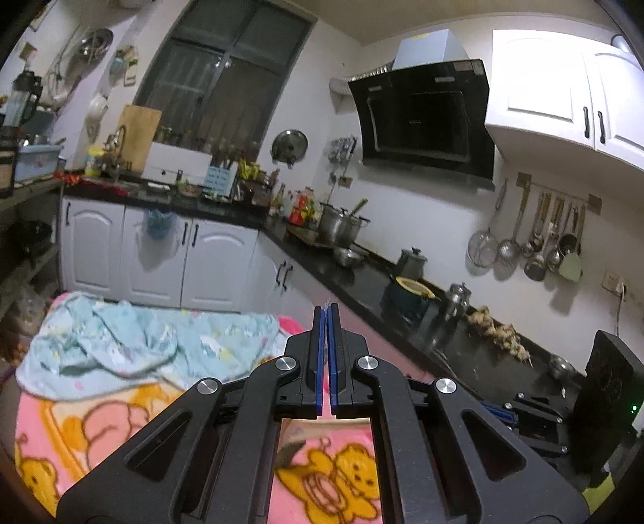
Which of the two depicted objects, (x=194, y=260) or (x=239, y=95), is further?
(x=239, y=95)

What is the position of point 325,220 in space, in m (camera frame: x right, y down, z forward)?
(0.017, -0.190, 1.311)

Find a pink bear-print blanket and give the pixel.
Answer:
[121,419]

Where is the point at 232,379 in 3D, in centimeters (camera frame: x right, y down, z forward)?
(-19.6, 26.9, 47.2)

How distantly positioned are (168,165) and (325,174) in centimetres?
124.4

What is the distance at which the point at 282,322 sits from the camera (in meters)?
0.804

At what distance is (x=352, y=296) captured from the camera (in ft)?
2.514

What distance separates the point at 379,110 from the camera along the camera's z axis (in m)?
1.232

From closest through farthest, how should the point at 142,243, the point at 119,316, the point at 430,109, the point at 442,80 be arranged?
1. the point at 119,316
2. the point at 442,80
3. the point at 430,109
4. the point at 142,243

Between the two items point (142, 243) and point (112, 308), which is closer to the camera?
point (112, 308)

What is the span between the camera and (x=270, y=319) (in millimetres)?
764

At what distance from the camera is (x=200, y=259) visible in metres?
1.328

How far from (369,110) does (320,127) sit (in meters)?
0.773

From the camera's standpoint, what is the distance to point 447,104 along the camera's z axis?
2.816ft

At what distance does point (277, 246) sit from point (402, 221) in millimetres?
700

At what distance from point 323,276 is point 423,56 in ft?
3.939

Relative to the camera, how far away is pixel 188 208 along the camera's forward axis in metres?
1.195

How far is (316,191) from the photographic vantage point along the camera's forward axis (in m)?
2.015

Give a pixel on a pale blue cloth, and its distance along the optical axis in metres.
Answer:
(133,343), 0.384 metres
